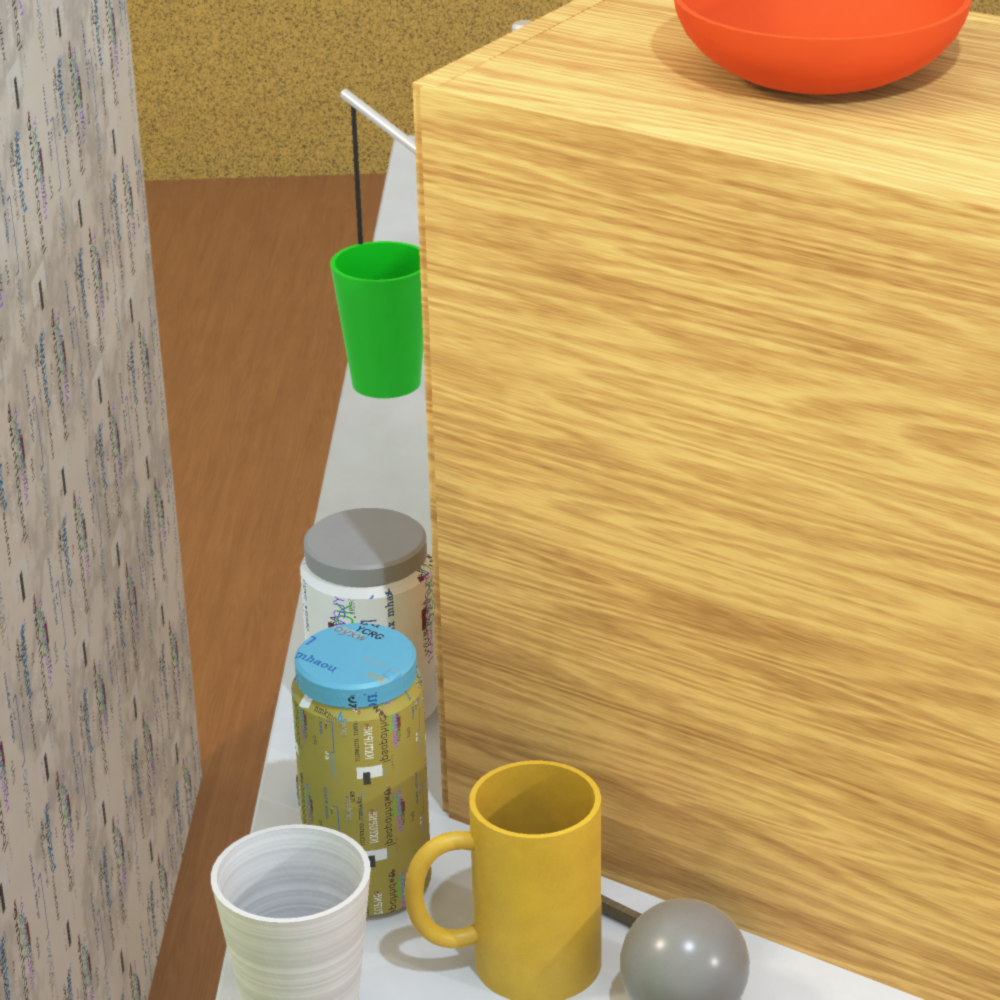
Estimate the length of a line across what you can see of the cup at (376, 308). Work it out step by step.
Actual size ≈ 10.9 cm
Edges: (374, 242), (380, 397)
Size in pixels = sqrt((380 - 374)^2 + (397 - 242)^2) = 155 px
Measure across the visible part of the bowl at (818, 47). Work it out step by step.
Actual size ≈ 11.8 cm
Edges: (698, 47), (946, 47)
Size in pixels = 946 - 698 = 248 px
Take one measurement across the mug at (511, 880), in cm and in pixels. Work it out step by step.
Actual size ≈ 10.1 cm
Edges: (405, 881), (600, 880)
Size in pixels = sqrt((600 - 405)^2 + (881 - 880)^2) = 195 px
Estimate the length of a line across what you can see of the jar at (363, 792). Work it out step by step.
Actual size ≈ 16.3 cm
Edges: (352, 623), (372, 916)
Size in pixels = sqrt((372 - 352)^2 + (916 - 623)^2) = 294 px
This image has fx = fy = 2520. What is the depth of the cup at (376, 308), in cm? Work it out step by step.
Distance = focal length * actual size / size in pixels = 2520 * 10.9 / 155 = 177.2 cm
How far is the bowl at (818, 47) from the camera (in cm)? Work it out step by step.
Distance = focal length * actual size / size in pixels = 2520 * 11.8 / 248 = 119.9 cm
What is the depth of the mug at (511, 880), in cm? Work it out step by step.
Distance = focal length * actual size / size in pixels = 2520 * 10.1 / 195 = 130.5 cm
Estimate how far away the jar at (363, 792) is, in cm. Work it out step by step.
Distance = focal length * actual size / size in pixels = 2520 * 16.3 / 294 = 139.7 cm
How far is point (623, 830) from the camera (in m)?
1.391
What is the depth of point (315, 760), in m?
1.341
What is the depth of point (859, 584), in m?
1.228
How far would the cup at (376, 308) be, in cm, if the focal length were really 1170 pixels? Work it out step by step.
Distance = focal length * actual size / size in pixels = 1170 * 10.9 / 155 = 82.3 cm
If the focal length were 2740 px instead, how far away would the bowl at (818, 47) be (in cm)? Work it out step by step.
Distance = focal length * actual size / size in pixels = 2740 * 11.8 / 248 = 130.4 cm
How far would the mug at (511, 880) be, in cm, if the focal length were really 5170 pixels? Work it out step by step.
Distance = focal length * actual size / size in pixels = 5170 * 10.1 / 195 = 267.8 cm
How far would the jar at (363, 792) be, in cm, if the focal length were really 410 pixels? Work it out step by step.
Distance = focal length * actual size / size in pixels = 410 * 16.3 / 294 = 22.7 cm
